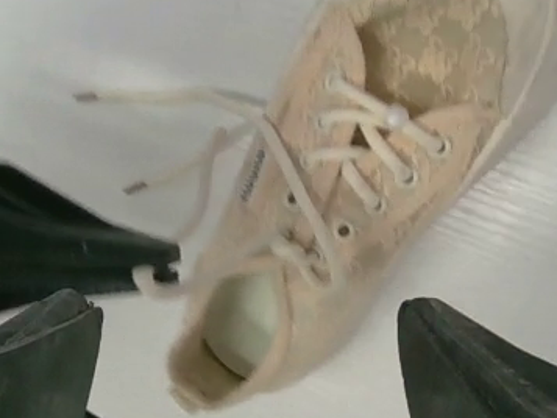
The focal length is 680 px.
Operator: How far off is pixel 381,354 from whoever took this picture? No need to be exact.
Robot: Its depth is about 14in.
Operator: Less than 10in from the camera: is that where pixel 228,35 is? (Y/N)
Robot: N
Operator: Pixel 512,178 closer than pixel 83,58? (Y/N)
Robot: Y
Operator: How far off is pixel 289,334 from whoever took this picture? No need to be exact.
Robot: It's about 11in away.
